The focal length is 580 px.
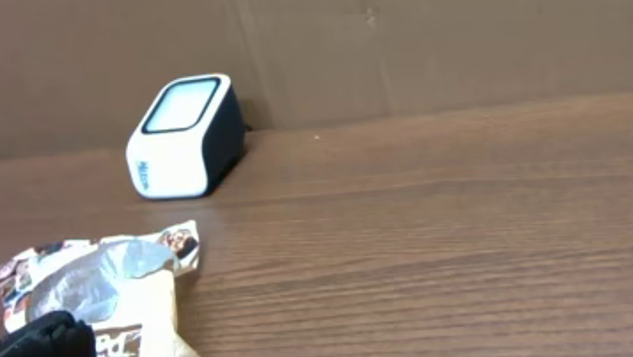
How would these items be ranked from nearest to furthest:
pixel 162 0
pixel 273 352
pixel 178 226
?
pixel 273 352, pixel 178 226, pixel 162 0

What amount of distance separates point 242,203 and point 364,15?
235mm

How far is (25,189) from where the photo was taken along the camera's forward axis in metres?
0.750

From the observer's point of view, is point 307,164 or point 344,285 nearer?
point 344,285

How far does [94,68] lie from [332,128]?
1.071ft

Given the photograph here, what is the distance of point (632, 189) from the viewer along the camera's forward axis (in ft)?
1.350

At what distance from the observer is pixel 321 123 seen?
690 millimetres

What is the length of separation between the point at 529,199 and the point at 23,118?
714 mm

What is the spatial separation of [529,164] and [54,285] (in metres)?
0.378

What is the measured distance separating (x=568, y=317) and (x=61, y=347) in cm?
30.8

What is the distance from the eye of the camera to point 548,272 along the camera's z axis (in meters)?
0.363

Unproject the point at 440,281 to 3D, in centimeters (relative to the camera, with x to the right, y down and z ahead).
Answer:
(8.5, 6.9, 38.7)

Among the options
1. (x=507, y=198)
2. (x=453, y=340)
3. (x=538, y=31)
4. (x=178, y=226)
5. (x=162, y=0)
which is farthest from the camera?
(x=162, y=0)

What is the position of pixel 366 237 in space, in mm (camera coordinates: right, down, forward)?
(41, 45, 458)

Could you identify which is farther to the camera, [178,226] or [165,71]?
[165,71]

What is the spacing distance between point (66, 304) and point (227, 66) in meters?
0.358

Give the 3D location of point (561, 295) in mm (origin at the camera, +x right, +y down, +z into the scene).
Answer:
(151, 72, 344)

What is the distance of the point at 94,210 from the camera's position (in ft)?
2.091

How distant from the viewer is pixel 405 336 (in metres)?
0.354

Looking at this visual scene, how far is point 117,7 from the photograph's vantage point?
703 mm

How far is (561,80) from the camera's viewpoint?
22.37 inches

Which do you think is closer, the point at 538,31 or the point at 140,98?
the point at 538,31

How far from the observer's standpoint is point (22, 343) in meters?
0.084
